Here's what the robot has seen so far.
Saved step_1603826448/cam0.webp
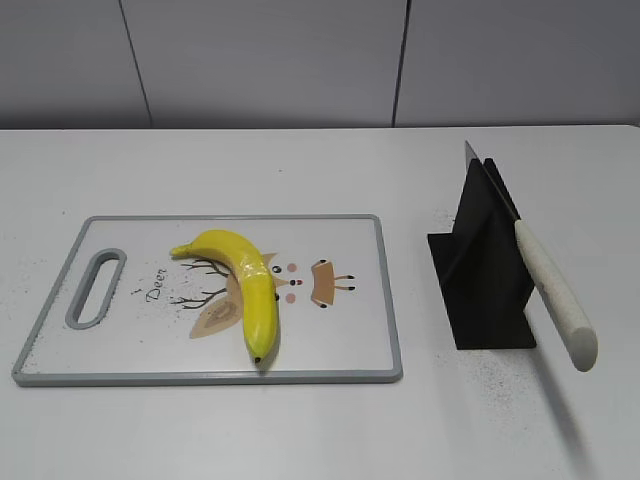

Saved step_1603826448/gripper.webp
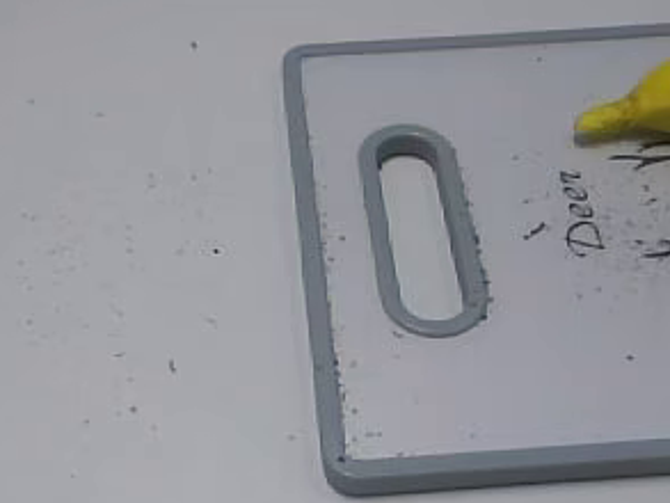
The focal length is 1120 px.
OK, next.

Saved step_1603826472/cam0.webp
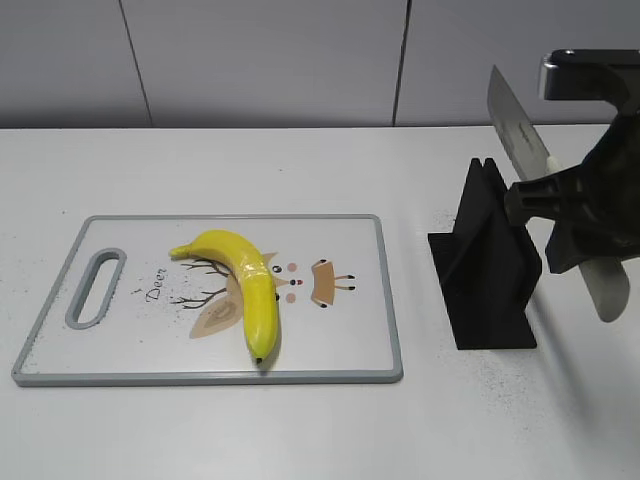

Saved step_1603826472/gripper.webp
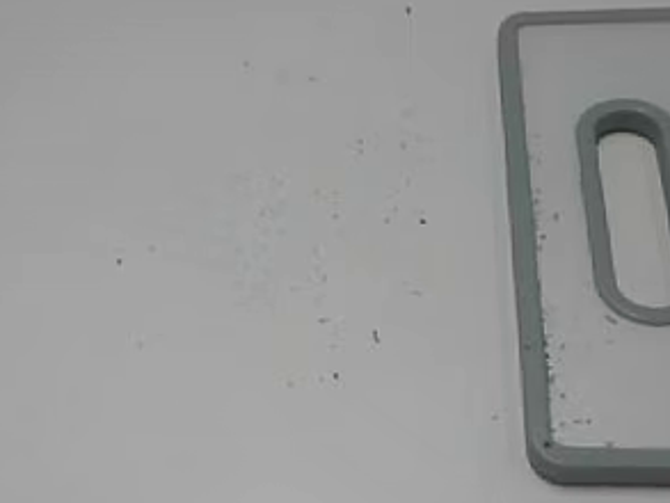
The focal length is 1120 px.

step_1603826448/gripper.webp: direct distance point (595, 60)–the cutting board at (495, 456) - 22 centimeters
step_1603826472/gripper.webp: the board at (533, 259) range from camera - 42 centimeters
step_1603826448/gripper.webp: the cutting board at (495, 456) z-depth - 38 centimeters
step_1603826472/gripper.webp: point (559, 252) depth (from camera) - 42 centimeters
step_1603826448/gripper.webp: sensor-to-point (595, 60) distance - 52 centimeters
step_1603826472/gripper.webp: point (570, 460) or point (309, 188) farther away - Point (309, 188)
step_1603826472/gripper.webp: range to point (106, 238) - 45 centimeters
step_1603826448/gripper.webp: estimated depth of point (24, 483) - 37 centimeters
